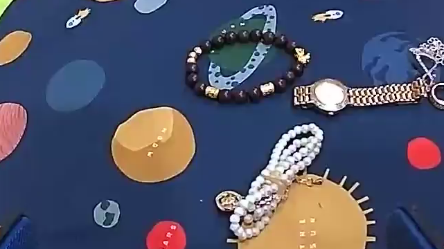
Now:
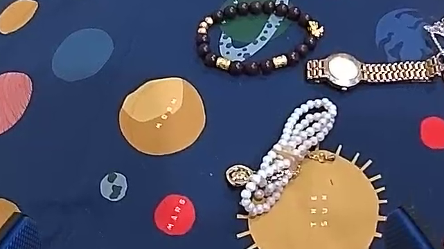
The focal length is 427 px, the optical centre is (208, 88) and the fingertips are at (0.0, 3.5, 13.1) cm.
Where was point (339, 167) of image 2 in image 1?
[326, 190]
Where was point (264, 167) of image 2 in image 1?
[252, 192]
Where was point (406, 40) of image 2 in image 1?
[392, 63]
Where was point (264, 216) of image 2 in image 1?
[253, 239]
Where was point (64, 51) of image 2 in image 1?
[57, 82]
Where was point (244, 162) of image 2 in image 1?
[233, 188]
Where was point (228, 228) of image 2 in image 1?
out of view
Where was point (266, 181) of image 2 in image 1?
[254, 206]
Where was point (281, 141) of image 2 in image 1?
[269, 167]
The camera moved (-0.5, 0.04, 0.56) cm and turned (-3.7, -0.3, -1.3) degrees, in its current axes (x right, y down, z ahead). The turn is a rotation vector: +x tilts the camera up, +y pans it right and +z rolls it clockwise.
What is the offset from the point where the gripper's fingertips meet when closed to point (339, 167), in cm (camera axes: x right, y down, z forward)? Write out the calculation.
Same point in image 1: (326, 190)
Lens distortion: small
Corrected for the turn = (326, 190) rotated by (3.7, 0.3, 1.3) degrees = (325, 164)
Parallax in x = 325 - 339 = -14 px
Pixels from centre = 325 - 208 = 117 px
Depth = (focal length * move right - pixels from centre * move ahead) / parallax = (427 * (-0.5) - 117 * 0.56) / (-14) = (-213.5 - 65.52) / (-14) = -279.02 / (-14) = 19.9 cm
Right of the camera ≈ 6.4 cm
Down from the camera ≈ 3.9 cm
From the fingertips = (right, down, depth) - fingertips = (6.4, 3.9, 19.9) - (0.0, 3.5, 13.1) = (6.4, 0.4, 6.8) cm
Is that point where the fingertips would close? no
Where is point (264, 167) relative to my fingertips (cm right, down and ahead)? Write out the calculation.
Same point in image 1: (252, 192)
Lens distortion: small
Corrected for the turn = (252, 192) rotated by (3.7, 0.3, 1.3) degrees = (252, 164)
Parallax in x = 252 - 264 = -12 px
Pixels from centre = 252 - 208 = 44 px
Depth = (focal length * move right - pixels from centre * move ahead) / parallax = (427 * (-0.5) - 44 * 0.56) / (-12) = (-213.5 - 24.64) / (-12) = -238.14 / (-12) = 19.8 cm
Right of the camera = (x - centre x) * depth / focal length = (264 - 208) * 19.8 / 427 = 2.6 cm
Down from the camera = (y - centre y) * depth / focal length = (167 - 88) * 19.8 / 427 = 3.7 cm
From the fingertips = (right, down, depth) - fingertips = (2.6, 3.7, 19.8) - (0.0, 3.5, 13.1) = (2.6, 0.2, 6.7) cm
Is that point where the fingertips would close? no
